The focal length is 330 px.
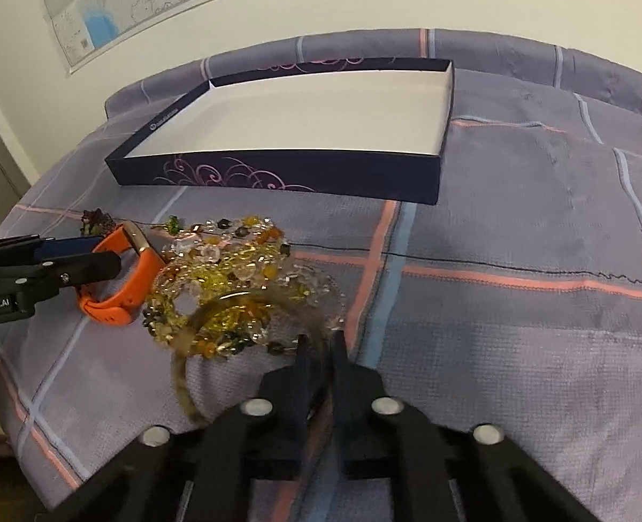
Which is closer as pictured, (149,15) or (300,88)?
(300,88)

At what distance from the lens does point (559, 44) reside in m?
0.251

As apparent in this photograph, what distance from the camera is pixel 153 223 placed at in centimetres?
21.7

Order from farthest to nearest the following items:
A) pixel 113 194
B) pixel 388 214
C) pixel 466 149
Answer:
pixel 113 194, pixel 466 149, pixel 388 214

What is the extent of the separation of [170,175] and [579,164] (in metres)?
0.306

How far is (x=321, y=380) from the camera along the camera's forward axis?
0.112 meters

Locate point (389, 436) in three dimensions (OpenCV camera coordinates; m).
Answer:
(0.016, 0.042, 0.069)

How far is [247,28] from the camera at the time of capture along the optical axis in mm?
385

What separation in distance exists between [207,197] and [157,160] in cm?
5.9

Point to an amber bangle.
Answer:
(179, 375)

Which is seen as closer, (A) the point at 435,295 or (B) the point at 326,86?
(A) the point at 435,295

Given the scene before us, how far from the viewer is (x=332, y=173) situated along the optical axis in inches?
7.08

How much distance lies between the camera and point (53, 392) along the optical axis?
0.133 meters

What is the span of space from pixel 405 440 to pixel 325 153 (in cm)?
14.6

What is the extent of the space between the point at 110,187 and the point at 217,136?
126 mm

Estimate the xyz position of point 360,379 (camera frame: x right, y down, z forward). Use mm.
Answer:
(12, 35, 91)

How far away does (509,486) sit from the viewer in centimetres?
4.6

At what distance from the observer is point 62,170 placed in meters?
0.373
